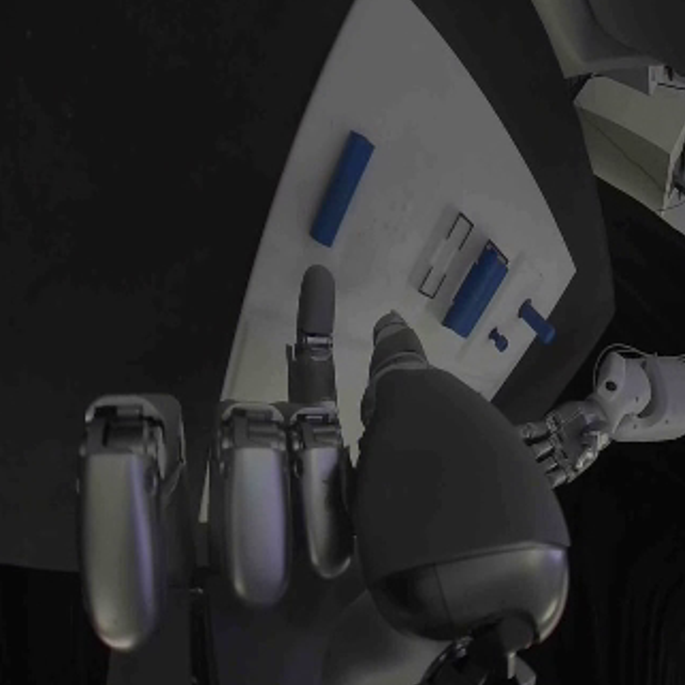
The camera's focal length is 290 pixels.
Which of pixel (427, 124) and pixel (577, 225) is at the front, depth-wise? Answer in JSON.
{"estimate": "pixel (427, 124)"}

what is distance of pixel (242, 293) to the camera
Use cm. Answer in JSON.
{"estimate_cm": 16.8}

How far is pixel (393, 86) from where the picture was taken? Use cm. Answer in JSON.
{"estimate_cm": 13.7}

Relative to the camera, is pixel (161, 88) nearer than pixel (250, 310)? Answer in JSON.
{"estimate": true}

